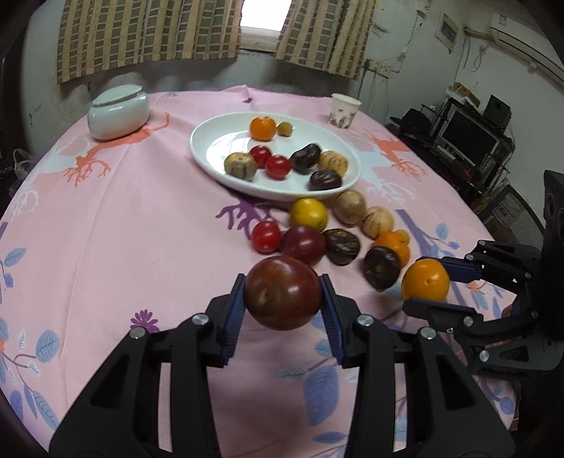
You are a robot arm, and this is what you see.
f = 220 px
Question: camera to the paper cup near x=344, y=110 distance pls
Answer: around 43.6 centimetres

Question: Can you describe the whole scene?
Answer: A black gripper holds a round, dark red fruit or tomato above a table covered with a pink cloth decorated with plants. Behind it are a white plate and a scattering of small round produce in red, orange, brown and dark tones, while another black gripper at the right holds an orange one. Curtains, a monitor and an air conditioner are visible in the background of the room.

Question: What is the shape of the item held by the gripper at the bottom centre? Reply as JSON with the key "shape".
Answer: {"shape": "round"}

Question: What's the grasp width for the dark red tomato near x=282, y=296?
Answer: around 3.8 centimetres

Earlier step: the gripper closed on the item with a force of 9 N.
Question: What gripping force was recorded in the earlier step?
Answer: The recorded gripping force was 9 N.

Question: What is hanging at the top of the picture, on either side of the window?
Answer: Patterned curtains

